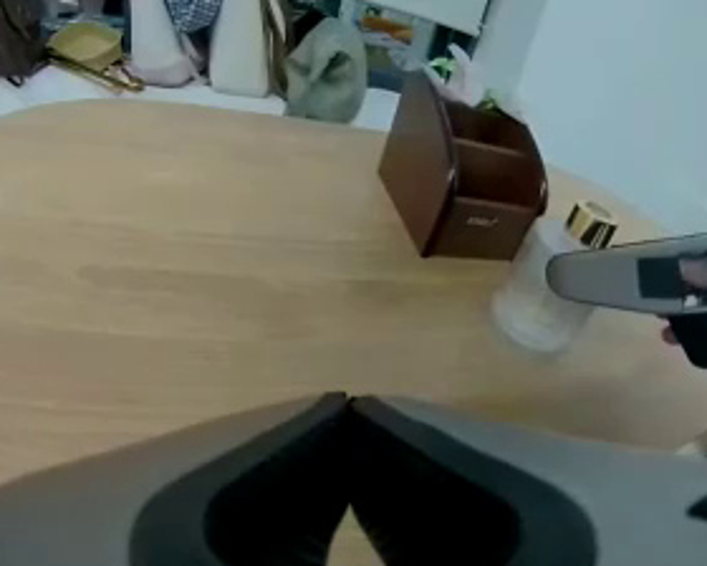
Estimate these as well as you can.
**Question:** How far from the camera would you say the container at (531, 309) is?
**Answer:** about 0.243 m

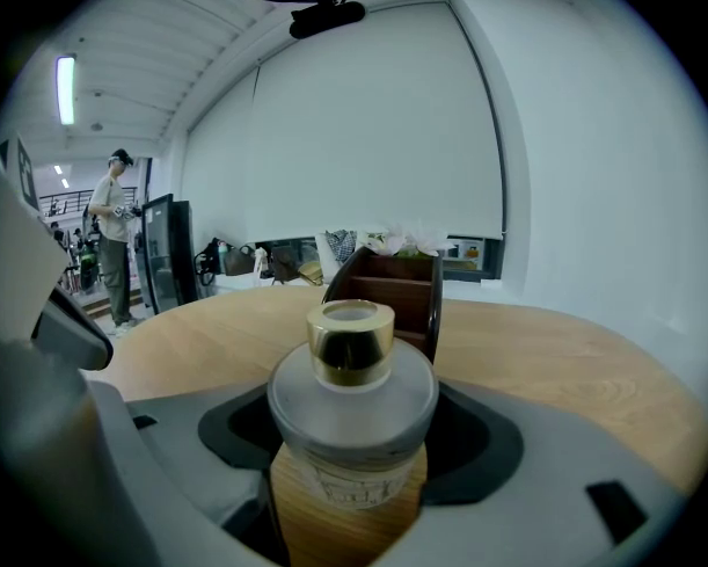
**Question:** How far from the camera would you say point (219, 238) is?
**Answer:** about 1.457 m

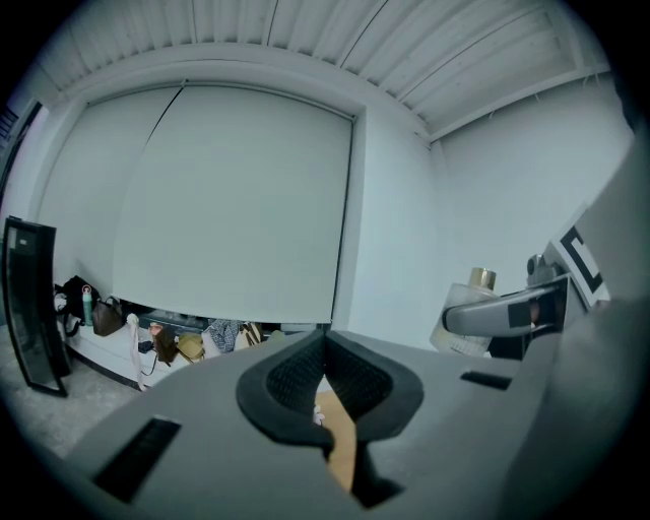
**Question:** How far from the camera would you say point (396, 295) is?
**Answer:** about 1.145 m

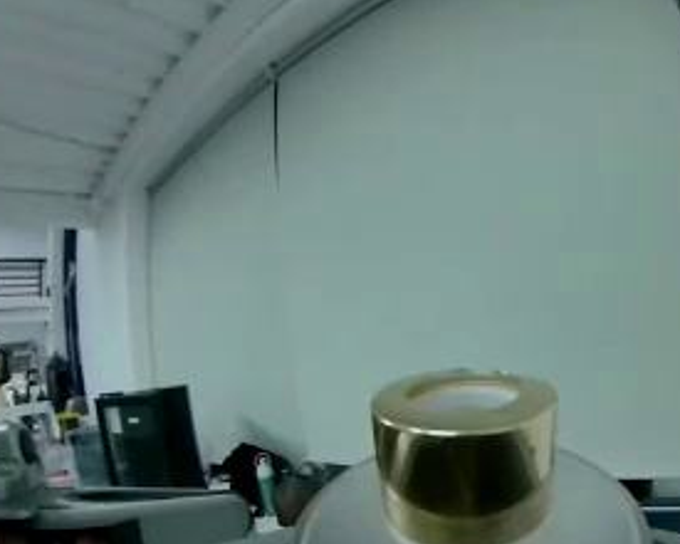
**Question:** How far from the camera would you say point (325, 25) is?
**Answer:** about 1.796 m

